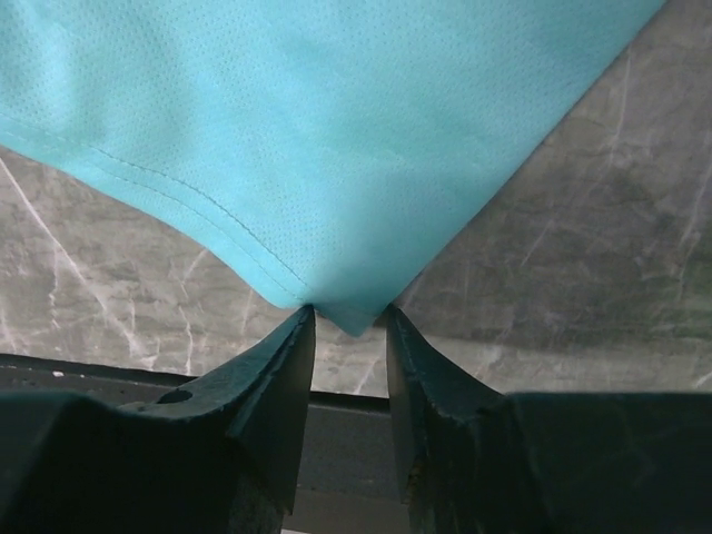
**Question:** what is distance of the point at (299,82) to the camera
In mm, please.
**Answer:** 104 millimeters.

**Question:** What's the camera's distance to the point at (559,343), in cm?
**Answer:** 14.3 centimeters.

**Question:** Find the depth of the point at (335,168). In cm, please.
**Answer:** 11.7 centimeters.

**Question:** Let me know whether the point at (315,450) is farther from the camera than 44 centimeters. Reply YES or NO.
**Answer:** NO.

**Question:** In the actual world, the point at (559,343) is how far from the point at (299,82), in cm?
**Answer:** 11.2 centimeters.

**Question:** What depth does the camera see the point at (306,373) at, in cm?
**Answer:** 13.2 centimeters.

